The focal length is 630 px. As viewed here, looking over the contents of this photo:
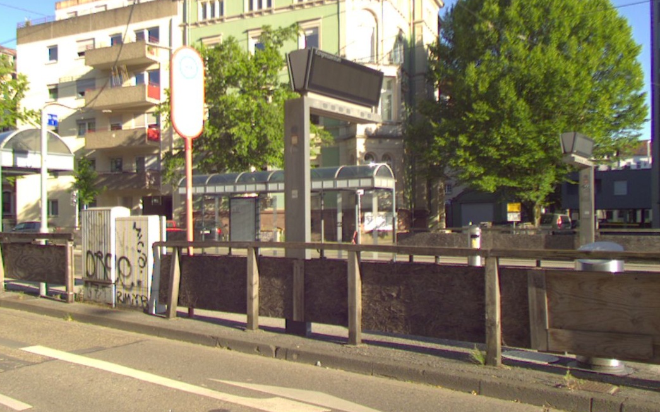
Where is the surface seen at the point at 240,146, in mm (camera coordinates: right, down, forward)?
(-4331, -2807, 29972)

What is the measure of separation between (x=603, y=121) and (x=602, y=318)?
89.3ft

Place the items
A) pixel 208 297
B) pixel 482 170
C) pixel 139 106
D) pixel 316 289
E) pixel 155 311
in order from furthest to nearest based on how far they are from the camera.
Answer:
pixel 139 106, pixel 482 170, pixel 155 311, pixel 208 297, pixel 316 289

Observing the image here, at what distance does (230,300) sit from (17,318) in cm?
360

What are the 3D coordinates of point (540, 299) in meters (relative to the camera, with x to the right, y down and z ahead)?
(1.75, 0.76, 5.56)

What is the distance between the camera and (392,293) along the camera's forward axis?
6.34 metres

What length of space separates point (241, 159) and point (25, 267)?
74.7 feet

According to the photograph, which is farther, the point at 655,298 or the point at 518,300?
the point at 518,300

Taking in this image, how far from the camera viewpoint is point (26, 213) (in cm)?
4466

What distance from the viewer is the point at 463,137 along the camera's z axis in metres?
30.5

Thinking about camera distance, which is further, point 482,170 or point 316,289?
point 482,170

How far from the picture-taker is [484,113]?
3005 cm

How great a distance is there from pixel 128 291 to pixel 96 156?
36.5 m

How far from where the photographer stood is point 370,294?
6.47m

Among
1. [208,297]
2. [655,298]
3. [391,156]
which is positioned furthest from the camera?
[391,156]

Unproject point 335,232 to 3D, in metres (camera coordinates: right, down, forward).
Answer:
(0.25, 1.47, 35.96)

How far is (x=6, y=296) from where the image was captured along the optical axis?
10.4 metres

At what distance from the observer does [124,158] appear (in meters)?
41.5

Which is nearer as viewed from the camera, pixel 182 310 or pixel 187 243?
pixel 187 243

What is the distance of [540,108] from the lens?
1259 inches

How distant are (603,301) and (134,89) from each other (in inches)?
1498

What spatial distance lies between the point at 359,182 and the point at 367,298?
41.4 feet

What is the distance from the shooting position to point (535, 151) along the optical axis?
101ft
